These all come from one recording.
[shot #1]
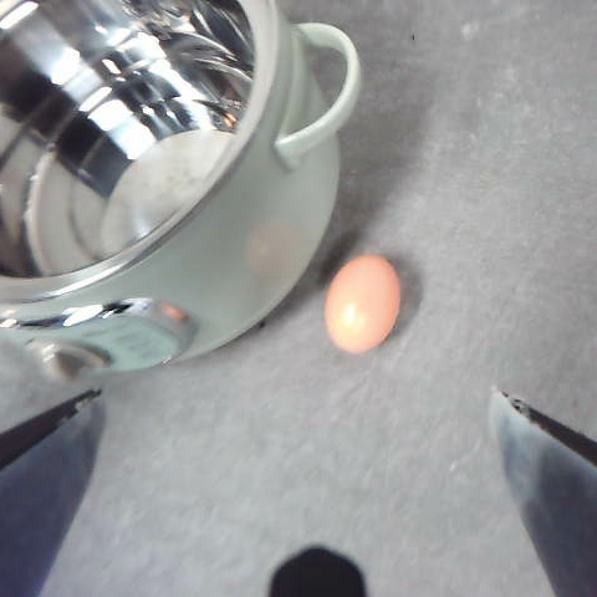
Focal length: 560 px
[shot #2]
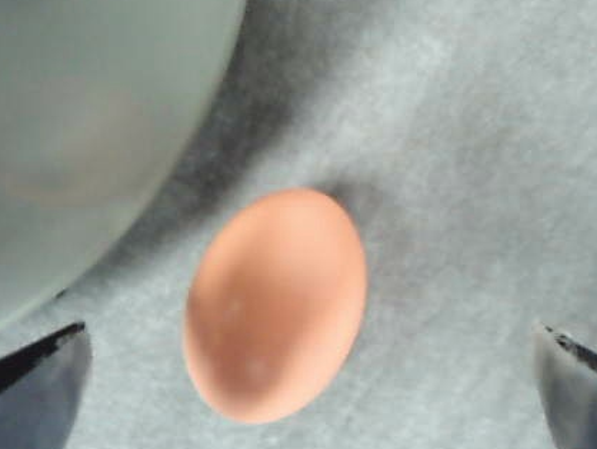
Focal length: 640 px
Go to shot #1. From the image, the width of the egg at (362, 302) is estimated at 1.7 inches.
